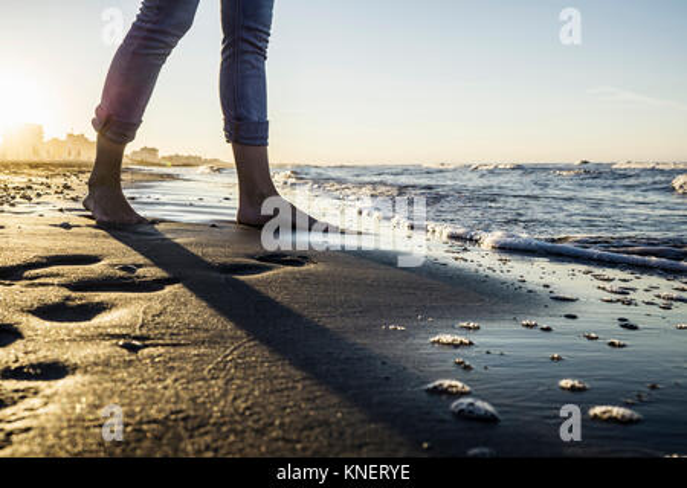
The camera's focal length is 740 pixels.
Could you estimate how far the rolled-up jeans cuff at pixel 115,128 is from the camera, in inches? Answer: 86.5 in.
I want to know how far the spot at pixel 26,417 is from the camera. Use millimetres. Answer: 953 mm.
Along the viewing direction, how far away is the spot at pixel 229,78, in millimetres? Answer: 2329 mm.
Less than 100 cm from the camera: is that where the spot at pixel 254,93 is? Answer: No.
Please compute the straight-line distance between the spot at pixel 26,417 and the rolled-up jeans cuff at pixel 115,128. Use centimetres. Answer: 139.3 cm.
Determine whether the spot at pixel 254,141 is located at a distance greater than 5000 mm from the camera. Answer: No.
